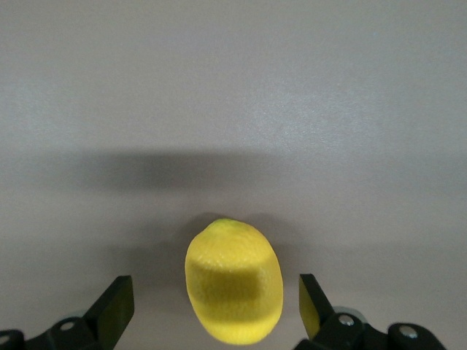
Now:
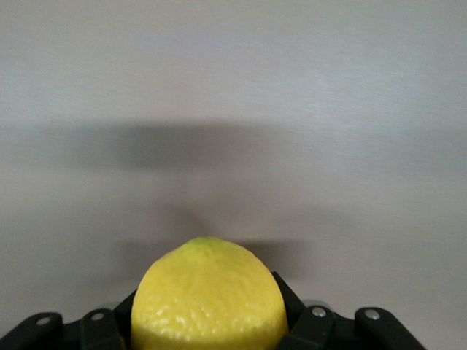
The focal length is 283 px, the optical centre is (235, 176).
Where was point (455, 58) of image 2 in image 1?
[307, 59]
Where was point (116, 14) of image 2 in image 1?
[38, 27]
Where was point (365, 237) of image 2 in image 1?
[250, 208]
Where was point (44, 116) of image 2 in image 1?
out of view
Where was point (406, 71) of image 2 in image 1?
[271, 69]
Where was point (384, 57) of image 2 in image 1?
[252, 58]
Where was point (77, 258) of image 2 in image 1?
[7, 232]
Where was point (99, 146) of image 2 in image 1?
[26, 134]
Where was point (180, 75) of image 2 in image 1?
[91, 75]
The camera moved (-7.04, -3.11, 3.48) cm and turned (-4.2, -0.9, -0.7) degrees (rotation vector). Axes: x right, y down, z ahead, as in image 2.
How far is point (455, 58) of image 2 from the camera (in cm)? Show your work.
Same point in image 1: (307, 59)
Lens distortion: small
With the camera's turn undone = (307, 59) rotated by (4.2, 0.9, 0.7) degrees = (316, 34)
Shift in x = 316 - 455 = -139 px
Pixels from centre = 316 - 235 = 81 px
Depth = (focal length * move right - pixels from centre * move ahead) / shift = (283 * (-7.04) - 81 * 3.48) / (-139) = (-1992.32 - 281.88) / (-139) = -2274.2 / (-139) = 16.4 cm
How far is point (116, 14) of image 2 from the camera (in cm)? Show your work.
Same point in image 1: (38, 27)
Lens distortion: small
With the camera's turn undone = (38, 27) rotated by (4.2, 0.9, 0.7) degrees = (38, -1)
Shift in x = 38 - 116 = -78 px
Pixels from centre = 38 - 235 = -197 px
Depth = (focal length * move right - pixels from centre * move ahead) / shift = (283 * (-7.04) - (-197) * 3.48) / (-78) = (-1992.32 - (-685.56)) / (-78) = -1306.76 / (-78) = 16.8 cm
